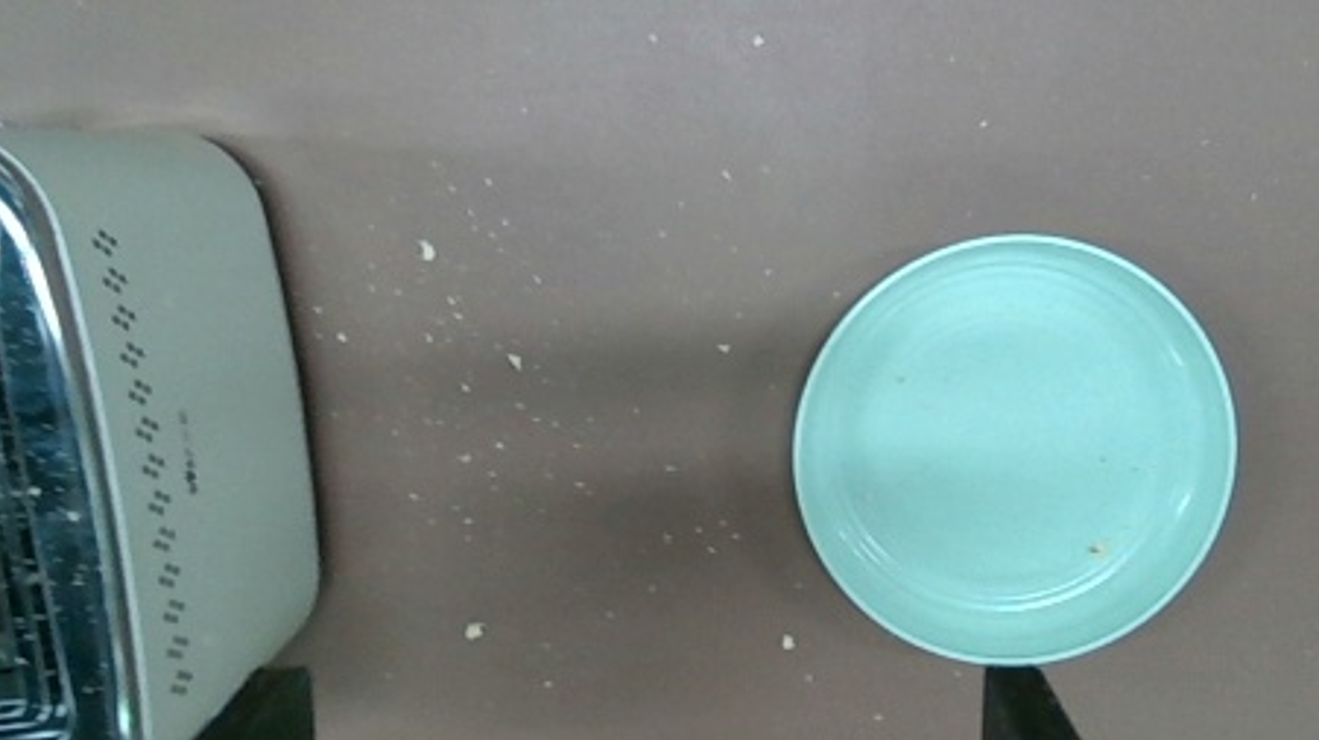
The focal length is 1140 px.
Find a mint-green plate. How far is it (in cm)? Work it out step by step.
Pixel: (1016, 416)
Edges: (794, 448), (1235, 448)
Size in pixels = 1235 - 794 = 441 px
Actual size: about 20.1 cm
Distance = focal length * actual size / size in pixels = 1140 * 20.1 / 441 = 52.0 cm
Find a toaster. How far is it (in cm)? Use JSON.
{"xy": [48, 519], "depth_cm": 35.5}
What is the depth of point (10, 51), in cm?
52.3
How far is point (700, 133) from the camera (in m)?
0.521
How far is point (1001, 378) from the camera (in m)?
0.523
